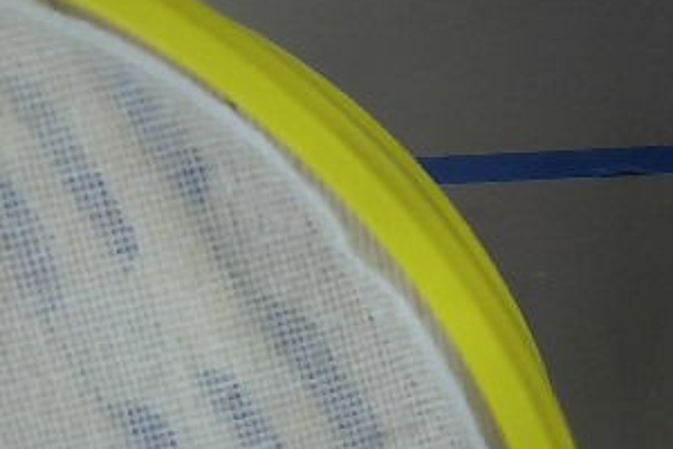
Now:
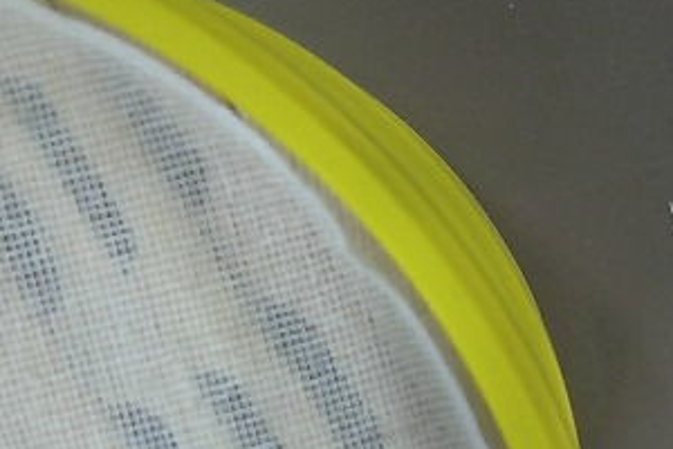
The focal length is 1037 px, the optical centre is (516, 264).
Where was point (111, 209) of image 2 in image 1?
moved
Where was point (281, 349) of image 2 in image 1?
moved
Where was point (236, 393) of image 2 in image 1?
moved
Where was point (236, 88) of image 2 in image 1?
moved
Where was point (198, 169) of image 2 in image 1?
moved
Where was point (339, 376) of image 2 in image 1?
moved
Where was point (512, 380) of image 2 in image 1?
moved
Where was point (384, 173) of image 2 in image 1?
moved
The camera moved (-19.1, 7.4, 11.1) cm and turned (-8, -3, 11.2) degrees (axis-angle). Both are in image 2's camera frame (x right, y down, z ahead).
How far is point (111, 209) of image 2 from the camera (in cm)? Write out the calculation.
Same point in image 1: it moved, so can't triangulate
Estimated depth ≈ 15.7 cm
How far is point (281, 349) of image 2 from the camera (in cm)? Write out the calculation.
Same point in image 1: it moved, so can't triangulate
Estimated depth ≈ 16.0 cm
